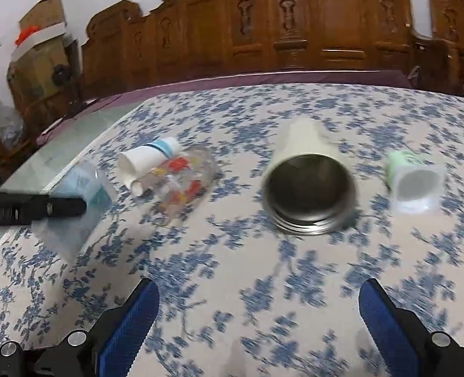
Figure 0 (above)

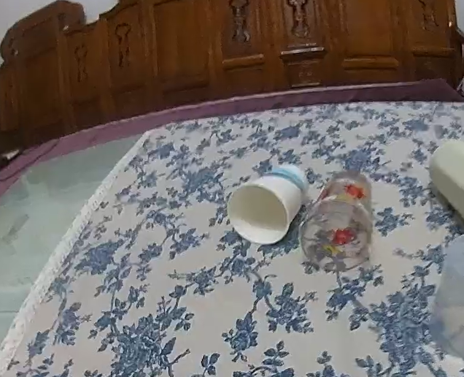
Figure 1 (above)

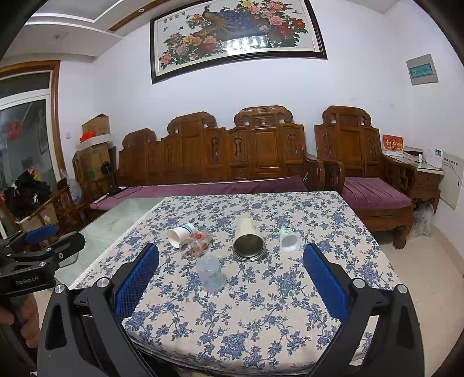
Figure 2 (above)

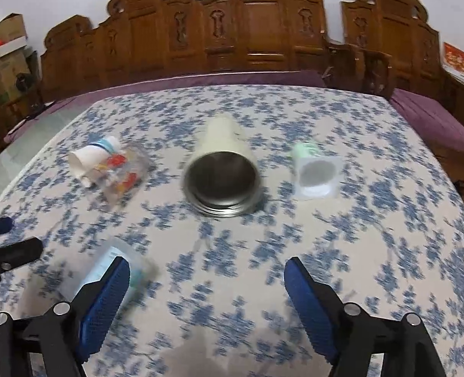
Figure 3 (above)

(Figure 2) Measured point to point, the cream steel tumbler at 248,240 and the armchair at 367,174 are one hundred forty-eight centimetres apart.
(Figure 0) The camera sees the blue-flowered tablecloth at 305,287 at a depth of twenty-two centimetres.
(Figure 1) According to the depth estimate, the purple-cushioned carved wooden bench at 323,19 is one hundred thirty-two centimetres from the camera.
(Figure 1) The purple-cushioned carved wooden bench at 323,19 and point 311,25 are five centimetres apart.
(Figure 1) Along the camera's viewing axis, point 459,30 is one hundred seventeen centimetres out.
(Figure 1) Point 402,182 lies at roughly forty-six centimetres from the camera.
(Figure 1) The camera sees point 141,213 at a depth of fifty-three centimetres.
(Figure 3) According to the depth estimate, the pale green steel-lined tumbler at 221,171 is twenty-nine centimetres from the camera.
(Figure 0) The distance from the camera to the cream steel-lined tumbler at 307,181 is twenty-seven centimetres.
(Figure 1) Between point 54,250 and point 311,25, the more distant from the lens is point 311,25.
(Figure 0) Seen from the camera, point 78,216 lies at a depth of twenty centimetres.
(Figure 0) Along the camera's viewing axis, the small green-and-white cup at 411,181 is twenty-four centimetres out.
